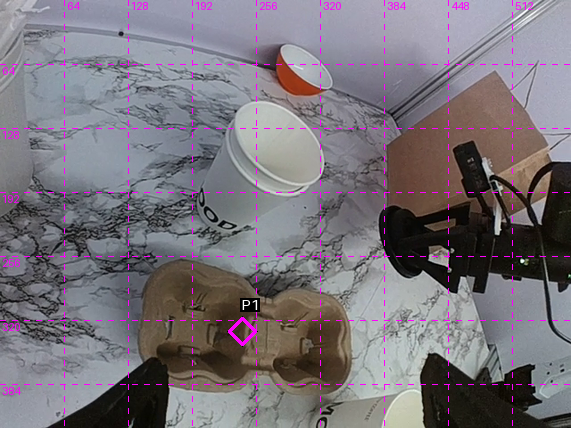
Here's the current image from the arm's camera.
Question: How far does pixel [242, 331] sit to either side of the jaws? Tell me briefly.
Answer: 43 millimetres left.

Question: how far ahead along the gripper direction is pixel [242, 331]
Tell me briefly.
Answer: About 120 millimetres, forward only.

